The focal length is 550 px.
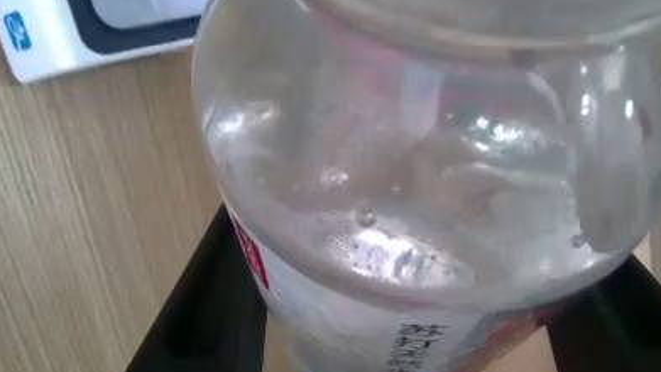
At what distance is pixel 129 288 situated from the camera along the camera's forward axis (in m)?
0.344

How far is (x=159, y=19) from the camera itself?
11.40 inches

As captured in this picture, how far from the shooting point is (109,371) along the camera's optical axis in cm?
33.5

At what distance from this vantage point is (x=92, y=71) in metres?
0.323

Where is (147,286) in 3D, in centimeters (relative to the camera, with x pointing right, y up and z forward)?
(-11.7, -6.5, 35.5)

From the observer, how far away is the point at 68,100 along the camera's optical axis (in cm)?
31.4

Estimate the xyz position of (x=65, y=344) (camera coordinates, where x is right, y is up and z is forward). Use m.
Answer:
(-0.152, -0.091, 0.315)

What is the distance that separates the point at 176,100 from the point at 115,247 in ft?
0.336

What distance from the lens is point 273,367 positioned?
0.428 meters

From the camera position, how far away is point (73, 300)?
31.8cm

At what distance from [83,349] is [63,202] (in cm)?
8.8

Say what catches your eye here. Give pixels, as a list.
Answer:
- bottle (420, 249)

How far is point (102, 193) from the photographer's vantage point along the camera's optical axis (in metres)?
0.330
